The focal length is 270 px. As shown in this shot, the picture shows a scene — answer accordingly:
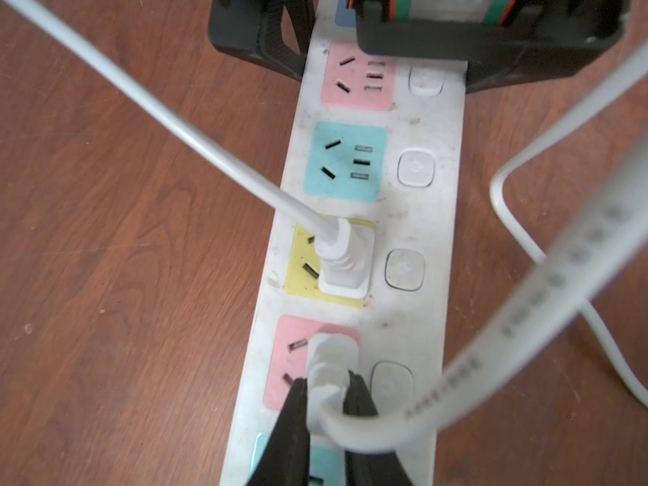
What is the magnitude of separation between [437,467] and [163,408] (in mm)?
134

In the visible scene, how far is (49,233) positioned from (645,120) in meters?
0.339

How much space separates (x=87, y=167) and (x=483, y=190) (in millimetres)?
235

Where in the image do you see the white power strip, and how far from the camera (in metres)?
(416, 218), 0.111 metres

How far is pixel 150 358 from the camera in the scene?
14.6 cm

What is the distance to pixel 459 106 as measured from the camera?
0.117 m

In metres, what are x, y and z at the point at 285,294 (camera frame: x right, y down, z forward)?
(-0.016, 0.020, 0.113)

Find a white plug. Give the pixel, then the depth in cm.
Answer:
(332, 352), 10.0 cm

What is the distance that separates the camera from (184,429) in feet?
0.451

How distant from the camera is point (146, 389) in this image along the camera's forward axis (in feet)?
0.471

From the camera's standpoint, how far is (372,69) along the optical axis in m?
0.125

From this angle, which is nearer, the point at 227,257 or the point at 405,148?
the point at 405,148

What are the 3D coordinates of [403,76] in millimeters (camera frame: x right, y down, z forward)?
(36, -70, 122)

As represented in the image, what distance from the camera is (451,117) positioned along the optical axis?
0.382ft

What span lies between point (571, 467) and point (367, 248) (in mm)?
125

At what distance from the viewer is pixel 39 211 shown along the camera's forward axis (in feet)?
0.569

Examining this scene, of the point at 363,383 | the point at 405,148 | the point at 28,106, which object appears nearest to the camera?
the point at 363,383

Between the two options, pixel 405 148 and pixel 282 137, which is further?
pixel 282 137

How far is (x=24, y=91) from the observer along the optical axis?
195 mm
